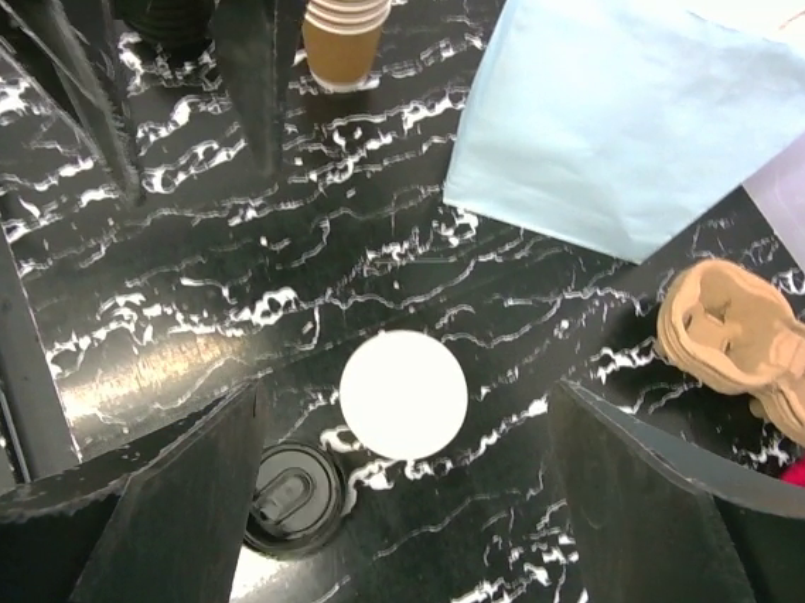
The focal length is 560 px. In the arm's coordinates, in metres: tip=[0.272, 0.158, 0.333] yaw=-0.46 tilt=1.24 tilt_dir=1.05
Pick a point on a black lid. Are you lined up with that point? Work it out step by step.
Black lid: at (299, 497)
Where the gripper would land if lowered straight down: (339, 484)
Gap right in the picture ≈ -0.031 m
Gap up in the picture ≈ -0.010 m
Picture right, in the arm's axes = (cos(yaw), sin(yaw)) = (cos(-0.46), sin(-0.46)) = (0.896, -0.444)
Picture up, in the arm's axes = (-sin(yaw), cos(yaw)) = (0.444, 0.896)
Move = gap right * picture right + gap up * picture up = -0.031 * (0.896, -0.444) + (-0.010) * (0.444, 0.896) = (-0.032, 0.005) m
Goal = tip + move = (0.272, 0.158) + (-0.032, 0.005) = (0.240, 0.163) m
Distance to move = sqrt((-0.032)^2 + 0.005^2) = 0.032 m
Lined up (within 0.02 m)? 0.032 >= 0.02, so no
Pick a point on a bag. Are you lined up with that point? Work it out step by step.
Bag: at (631, 95)
Where the gripper would land if lowered straight down: (339, 484)
Gap right in the picture ≈ 0.169 m
Gap up in the picture ≈ 0.230 m
Picture right, in the arm's axes = (cos(yaw), sin(yaw)) = (cos(-0.46), sin(-0.46)) = (0.896, -0.444)
Picture up, in the arm's axes = (-sin(yaw), cos(yaw)) = (0.444, 0.896)
Move = gap right * picture right + gap up * picture up = 0.169 * (0.896, -0.444) + 0.230 * (0.444, 0.896) = (0.254, 0.131) m
Goal = tip + move = (0.272, 0.158) + (0.254, 0.131) = (0.526, 0.289) m
Distance to move = sqrt(0.254^2 + 0.131^2) = 0.286 m
Lined up (within 0.02 m)? 0.286 >= 0.02, so no
